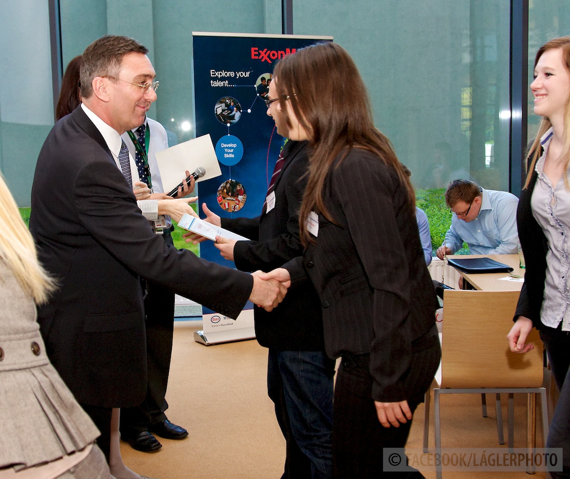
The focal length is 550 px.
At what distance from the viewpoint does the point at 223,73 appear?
4656 millimetres

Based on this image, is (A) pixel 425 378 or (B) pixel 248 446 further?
(B) pixel 248 446

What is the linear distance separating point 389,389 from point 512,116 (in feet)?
17.3

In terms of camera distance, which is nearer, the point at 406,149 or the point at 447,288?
the point at 447,288

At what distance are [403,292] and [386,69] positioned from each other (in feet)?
16.6

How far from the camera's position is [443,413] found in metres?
3.49

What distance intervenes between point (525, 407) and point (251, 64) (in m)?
3.36

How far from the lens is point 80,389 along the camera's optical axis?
1688 millimetres

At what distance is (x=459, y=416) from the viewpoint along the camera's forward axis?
3.44 m

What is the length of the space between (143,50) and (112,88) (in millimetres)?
220

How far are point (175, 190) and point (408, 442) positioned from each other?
1902 millimetres

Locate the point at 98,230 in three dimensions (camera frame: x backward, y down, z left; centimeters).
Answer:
(-168, -3, 57)

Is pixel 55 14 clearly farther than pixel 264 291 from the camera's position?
Yes

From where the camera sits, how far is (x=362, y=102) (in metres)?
1.55

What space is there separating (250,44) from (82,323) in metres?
3.55

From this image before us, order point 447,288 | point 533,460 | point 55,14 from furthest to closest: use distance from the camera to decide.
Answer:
point 55,14 > point 447,288 > point 533,460

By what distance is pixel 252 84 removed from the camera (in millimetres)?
4719

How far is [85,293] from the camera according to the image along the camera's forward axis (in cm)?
167

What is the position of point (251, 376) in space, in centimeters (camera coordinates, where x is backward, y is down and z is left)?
(-413, 103, 25)

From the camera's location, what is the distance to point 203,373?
4.23 meters

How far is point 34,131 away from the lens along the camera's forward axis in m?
5.50

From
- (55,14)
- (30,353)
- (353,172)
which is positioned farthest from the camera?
(55,14)

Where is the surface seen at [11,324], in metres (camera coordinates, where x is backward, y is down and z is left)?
(-0.99, 0.15, 0.49)
